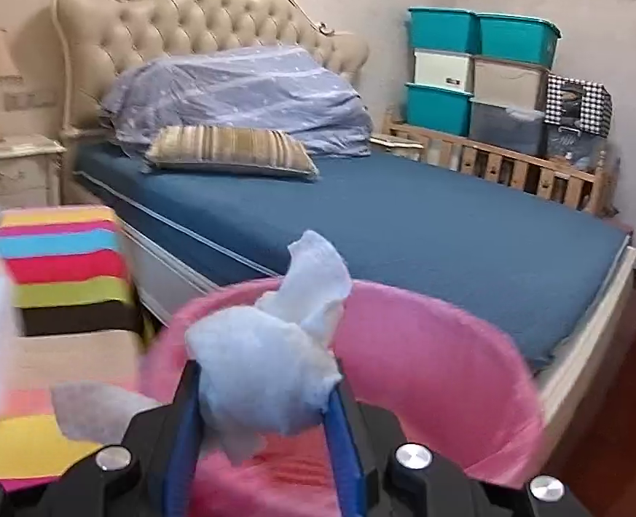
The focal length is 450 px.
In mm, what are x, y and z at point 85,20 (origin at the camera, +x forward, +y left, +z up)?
(1613, 1007, 1080)

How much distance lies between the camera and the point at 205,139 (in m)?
1.372

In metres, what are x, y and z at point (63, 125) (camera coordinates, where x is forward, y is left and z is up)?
(1.793, 1.169, 0.632)

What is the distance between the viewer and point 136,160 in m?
1.518

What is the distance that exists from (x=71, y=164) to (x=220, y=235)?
1222 millimetres

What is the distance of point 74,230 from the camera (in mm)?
455

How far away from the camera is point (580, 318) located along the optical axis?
2.903 feet

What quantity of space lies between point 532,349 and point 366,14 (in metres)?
3.001

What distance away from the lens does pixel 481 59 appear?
2868mm

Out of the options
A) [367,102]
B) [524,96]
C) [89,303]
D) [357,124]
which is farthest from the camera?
[367,102]

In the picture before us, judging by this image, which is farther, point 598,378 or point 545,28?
point 545,28

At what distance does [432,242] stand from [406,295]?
0.707 m

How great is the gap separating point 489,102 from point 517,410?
314.4cm

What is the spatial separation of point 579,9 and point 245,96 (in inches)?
121.53

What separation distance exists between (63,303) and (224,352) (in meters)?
0.264

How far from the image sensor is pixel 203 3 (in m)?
2.006

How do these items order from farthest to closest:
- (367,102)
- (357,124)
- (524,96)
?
(367,102) > (524,96) > (357,124)

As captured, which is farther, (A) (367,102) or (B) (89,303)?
(A) (367,102)

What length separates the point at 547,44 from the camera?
255.3 centimetres

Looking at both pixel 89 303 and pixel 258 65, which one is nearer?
pixel 89 303

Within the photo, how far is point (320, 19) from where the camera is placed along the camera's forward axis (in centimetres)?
268.7

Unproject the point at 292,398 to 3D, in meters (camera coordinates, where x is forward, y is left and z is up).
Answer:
(0.110, 0.006, -0.035)

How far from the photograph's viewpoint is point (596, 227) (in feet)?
5.055
